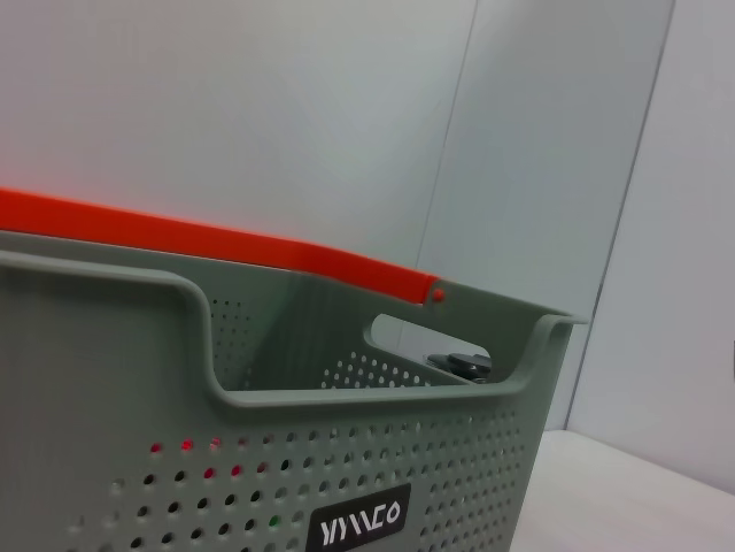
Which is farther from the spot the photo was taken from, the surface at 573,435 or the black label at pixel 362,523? the surface at 573,435
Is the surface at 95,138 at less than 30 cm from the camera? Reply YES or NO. NO
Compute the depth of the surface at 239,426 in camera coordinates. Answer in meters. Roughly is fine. around 0.23 m
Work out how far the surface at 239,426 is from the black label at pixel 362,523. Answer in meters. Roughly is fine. around 0.08 m
